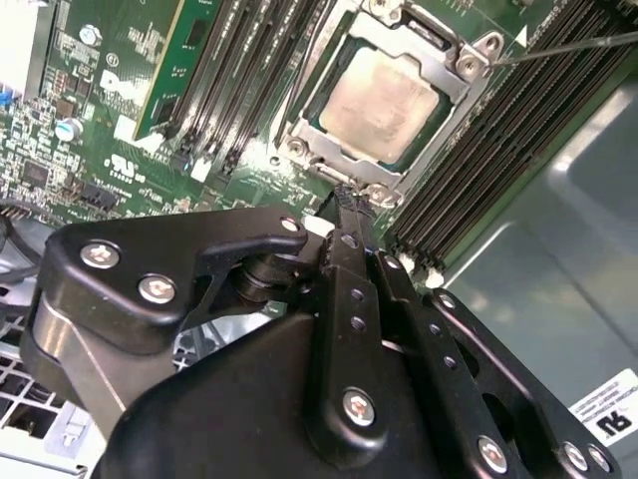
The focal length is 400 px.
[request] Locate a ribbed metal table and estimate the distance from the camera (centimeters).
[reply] There isn't a ribbed metal table in this view.
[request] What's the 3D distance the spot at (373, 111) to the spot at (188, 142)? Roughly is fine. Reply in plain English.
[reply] Approximately 8cm.
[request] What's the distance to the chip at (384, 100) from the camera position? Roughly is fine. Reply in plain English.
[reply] About 17cm.
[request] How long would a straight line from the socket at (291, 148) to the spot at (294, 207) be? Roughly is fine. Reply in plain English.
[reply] Looks like 4cm.
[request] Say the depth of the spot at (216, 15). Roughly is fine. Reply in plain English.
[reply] 16cm or so.
